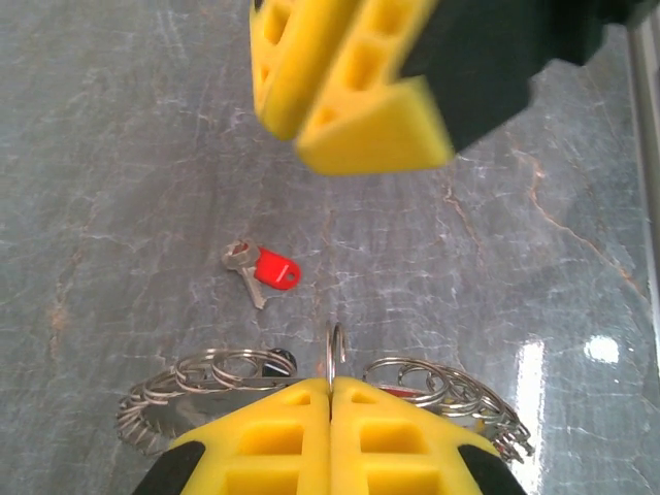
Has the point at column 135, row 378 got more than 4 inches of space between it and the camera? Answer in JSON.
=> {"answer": true}
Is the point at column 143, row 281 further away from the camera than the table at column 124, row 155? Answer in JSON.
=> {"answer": false}
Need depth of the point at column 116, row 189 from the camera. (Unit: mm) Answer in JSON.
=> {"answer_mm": 309}
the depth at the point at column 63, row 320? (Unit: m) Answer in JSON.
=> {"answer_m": 0.252}
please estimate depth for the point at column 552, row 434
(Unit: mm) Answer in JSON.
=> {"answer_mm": 220}
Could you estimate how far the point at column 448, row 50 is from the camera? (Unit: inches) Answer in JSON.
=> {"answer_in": 3.3}
